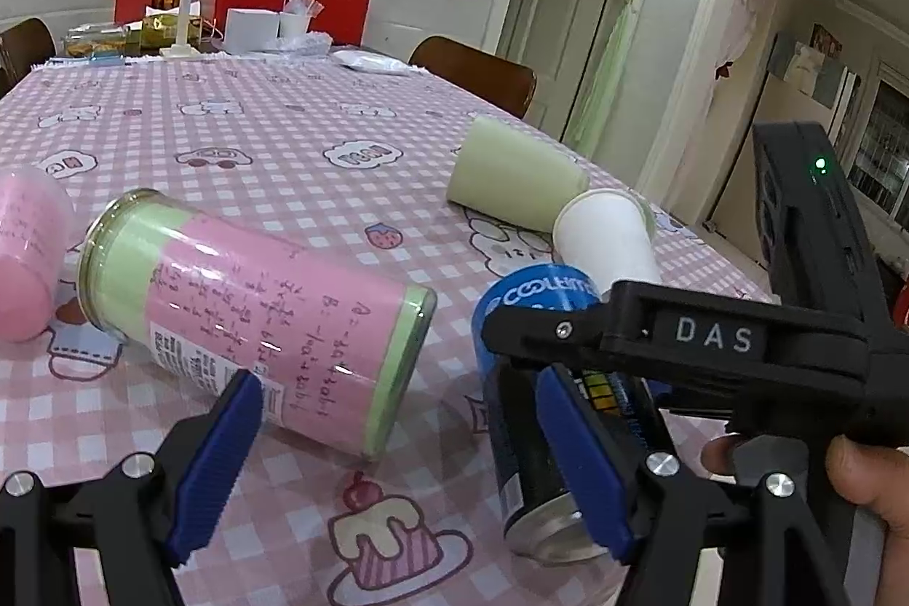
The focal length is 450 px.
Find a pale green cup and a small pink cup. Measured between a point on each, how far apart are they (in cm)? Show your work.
Pale green cup: pixel (509, 175), depth ≈ 33.2 cm
Small pink cup: pixel (15, 237), depth ≈ 14.4 cm
Difference in the image plane ≈ 25.8 cm
Depth difference = 33.2 − 14.4 = 18.8 cm
Distance = √(difference in the image plane² + depth difference²) = √(25.8² + 18.8²) = 31.9 cm
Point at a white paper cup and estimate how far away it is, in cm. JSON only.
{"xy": [605, 231], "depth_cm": 26.6}
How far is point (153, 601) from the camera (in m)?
0.040
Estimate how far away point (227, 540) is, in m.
0.121
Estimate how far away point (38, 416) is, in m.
0.131
